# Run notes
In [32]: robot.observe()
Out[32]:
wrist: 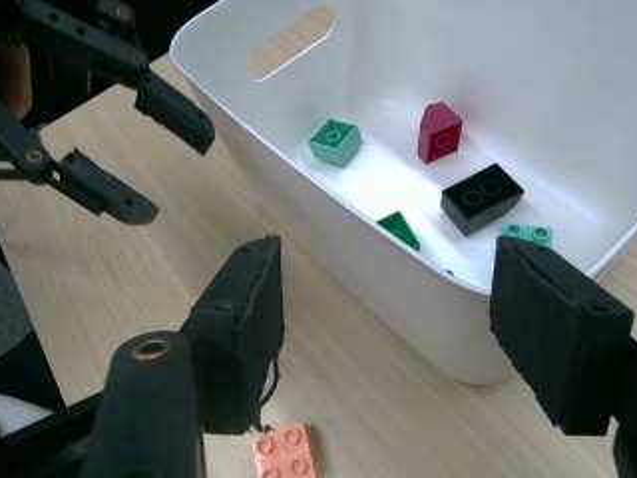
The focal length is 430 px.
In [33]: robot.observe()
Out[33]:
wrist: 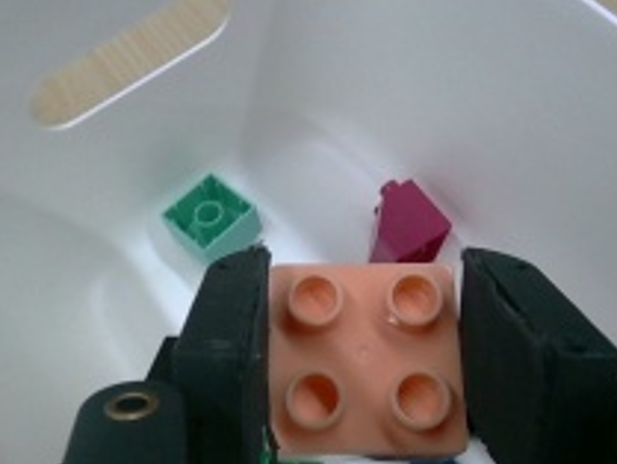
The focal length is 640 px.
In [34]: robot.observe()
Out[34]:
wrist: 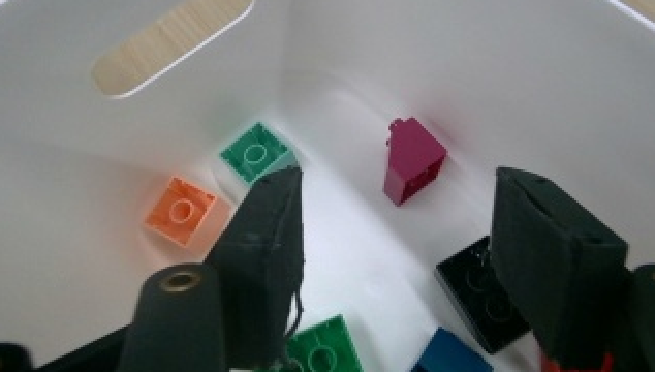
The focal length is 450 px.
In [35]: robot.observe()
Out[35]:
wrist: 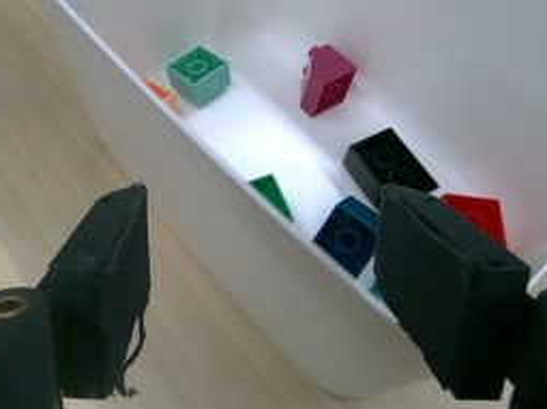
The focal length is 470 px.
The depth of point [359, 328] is 5.5 in.
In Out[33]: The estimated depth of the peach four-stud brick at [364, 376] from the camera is 3.8 in.
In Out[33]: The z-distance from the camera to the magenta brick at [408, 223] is 10.7 in.
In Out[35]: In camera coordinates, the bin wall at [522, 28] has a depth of 9.3 in.
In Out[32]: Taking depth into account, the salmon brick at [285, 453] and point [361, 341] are 3.3 in apart.
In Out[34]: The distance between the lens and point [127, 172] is 9.2 in.
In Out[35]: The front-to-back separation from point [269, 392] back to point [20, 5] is 4.7 in.
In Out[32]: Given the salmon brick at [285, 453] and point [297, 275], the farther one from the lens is point [297, 275].
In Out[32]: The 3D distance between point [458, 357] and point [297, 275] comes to 6.0 in.
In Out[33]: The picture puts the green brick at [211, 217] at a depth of 11.6 in.
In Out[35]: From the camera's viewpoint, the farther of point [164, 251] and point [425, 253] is point [164, 251].
